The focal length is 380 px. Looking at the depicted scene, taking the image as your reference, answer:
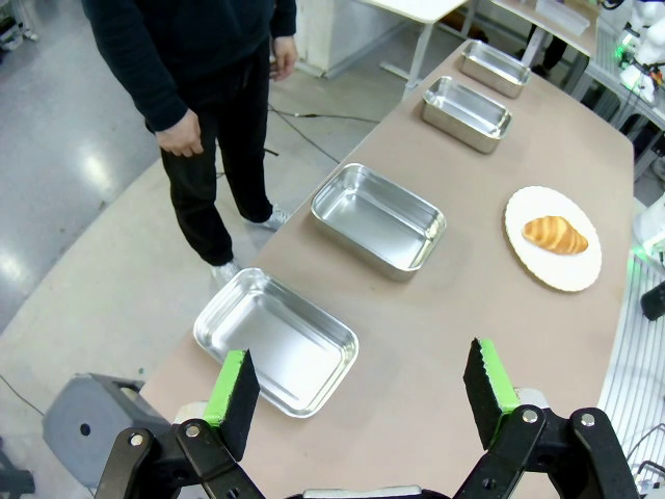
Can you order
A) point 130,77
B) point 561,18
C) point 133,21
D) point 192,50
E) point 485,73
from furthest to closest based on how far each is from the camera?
1. point 561,18
2. point 485,73
3. point 192,50
4. point 130,77
5. point 133,21

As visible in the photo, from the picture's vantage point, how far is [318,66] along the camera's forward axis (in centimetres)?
210.1

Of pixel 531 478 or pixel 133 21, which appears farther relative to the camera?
pixel 133 21

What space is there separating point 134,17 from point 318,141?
4.775ft

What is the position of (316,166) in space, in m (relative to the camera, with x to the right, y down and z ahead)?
(-0.079, -0.430, 1.805)

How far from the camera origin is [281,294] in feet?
1.59

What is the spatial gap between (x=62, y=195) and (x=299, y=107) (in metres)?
1.40

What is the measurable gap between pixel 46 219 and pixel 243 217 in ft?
3.58

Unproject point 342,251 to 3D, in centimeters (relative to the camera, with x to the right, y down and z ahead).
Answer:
(1.5, -0.6, 56.7)

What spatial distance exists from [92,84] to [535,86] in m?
2.61

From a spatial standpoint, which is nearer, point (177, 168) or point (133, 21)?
point (133, 21)

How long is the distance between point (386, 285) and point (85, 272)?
1.50 meters

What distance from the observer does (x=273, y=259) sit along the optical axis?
550 mm

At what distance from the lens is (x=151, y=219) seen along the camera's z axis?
1.60 m

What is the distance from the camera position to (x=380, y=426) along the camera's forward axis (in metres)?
0.45

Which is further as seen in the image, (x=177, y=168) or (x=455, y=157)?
(x=177, y=168)

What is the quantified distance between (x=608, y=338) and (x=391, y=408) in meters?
0.43

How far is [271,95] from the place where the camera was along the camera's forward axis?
2042mm

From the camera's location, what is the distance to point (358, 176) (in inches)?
23.53

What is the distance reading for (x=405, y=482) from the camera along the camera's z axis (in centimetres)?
41.5

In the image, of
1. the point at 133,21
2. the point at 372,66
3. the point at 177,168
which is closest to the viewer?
the point at 133,21

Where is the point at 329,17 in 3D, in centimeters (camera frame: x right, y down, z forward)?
(-1.4, -129.6, 177.4)

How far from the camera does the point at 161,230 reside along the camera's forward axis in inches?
62.31
